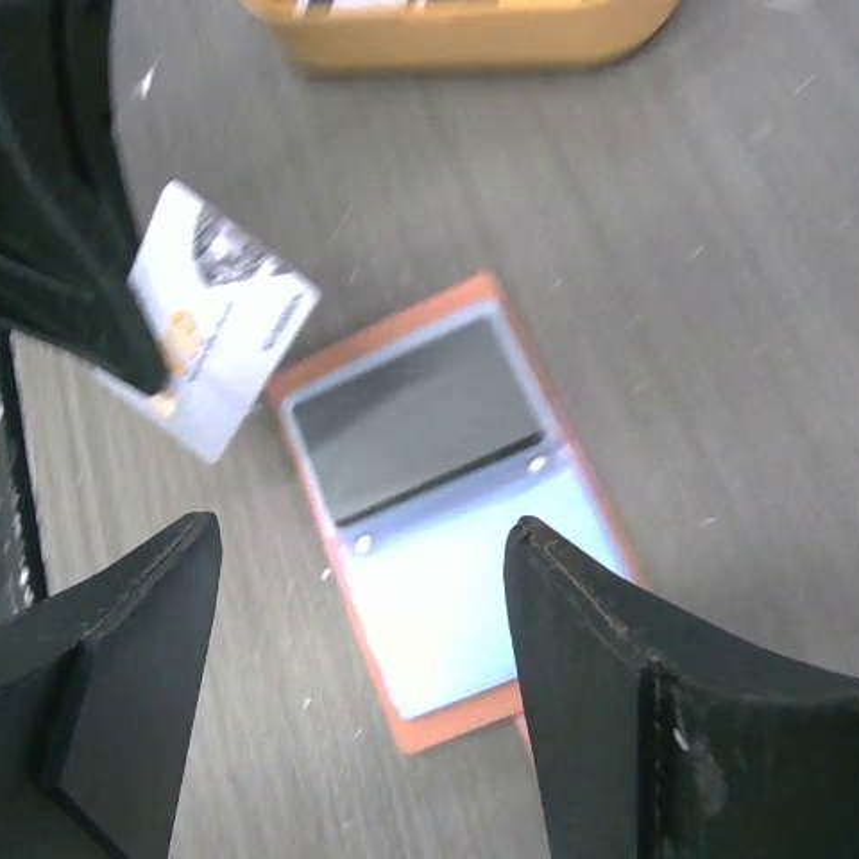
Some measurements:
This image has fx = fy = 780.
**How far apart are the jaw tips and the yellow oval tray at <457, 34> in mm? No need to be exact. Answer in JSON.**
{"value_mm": 247}

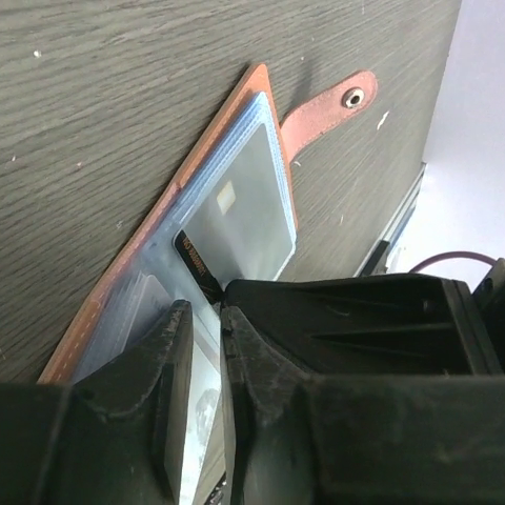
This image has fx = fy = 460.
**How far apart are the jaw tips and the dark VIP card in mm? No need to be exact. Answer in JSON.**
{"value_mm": 16}

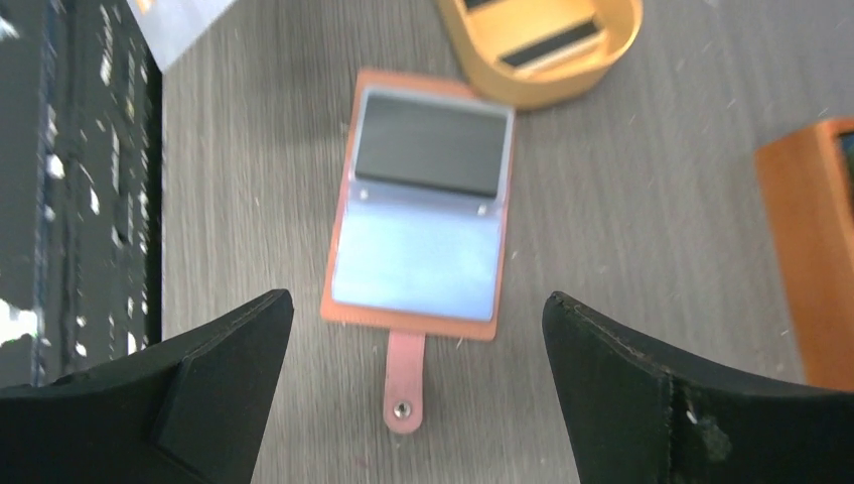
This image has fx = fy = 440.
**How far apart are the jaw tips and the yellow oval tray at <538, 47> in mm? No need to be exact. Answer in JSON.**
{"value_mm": 207}

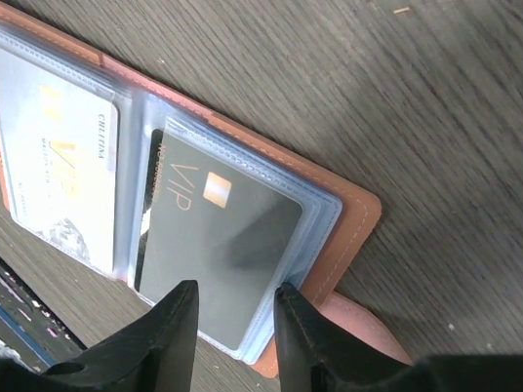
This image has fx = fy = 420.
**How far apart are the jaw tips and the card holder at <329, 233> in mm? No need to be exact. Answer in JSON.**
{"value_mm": 41}

